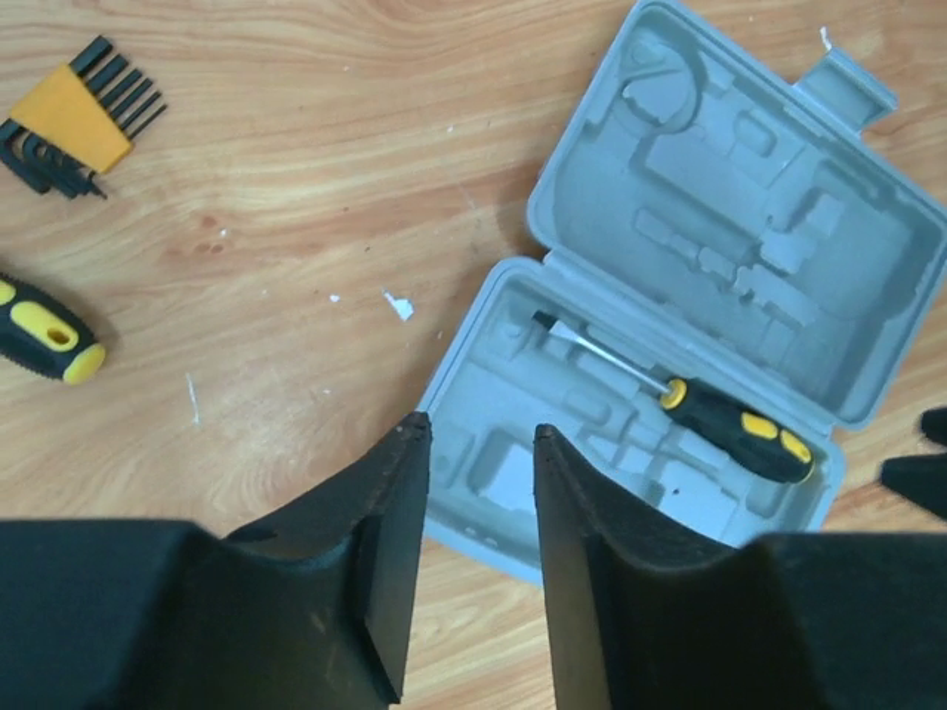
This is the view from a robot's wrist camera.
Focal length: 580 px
Q1. If the robot picked up the tool case at (734,244), which way would it have to carry it in the image to reach the screwdriver at (764,447), down or up?
A1. down

Q2. Horizontally in the image, which side of the black-and-yellow handle at (45,336) is the gripper on?
A2. right

Q3. With the black-and-yellow handle at (45,336) as the goal, is the required motion of the tool case at (734,244) to the left or to the right in the image?
A3. left

Q4. Where the black-and-yellow handle at (45,336) currently is, that's where the screwdriver at (764,447) should go; what's the move in the camera's left/right, up/down and forward/back directions? I need it in cm.
A4. 28.2 to the left, 4.8 up and 6.0 back

